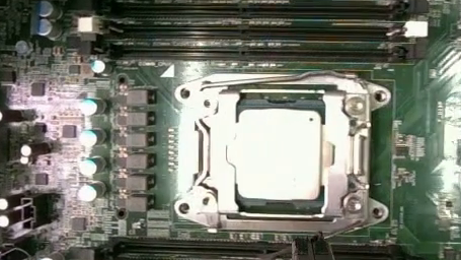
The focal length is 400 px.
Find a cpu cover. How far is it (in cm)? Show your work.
Location: (358, 154)
Edge pixels: (180, 150), (368, 153)
Size in pixels = sqrt((368 - 180)^2 + (153 - 150)^2) = 188 px
Real size: about 9.0 cm
Depth = focal length * real size / size in pixels = 400 * 9.0 / 188 = 19.1 cm
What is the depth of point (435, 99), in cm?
19.2
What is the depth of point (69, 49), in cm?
19.7
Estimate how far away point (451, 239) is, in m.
0.193
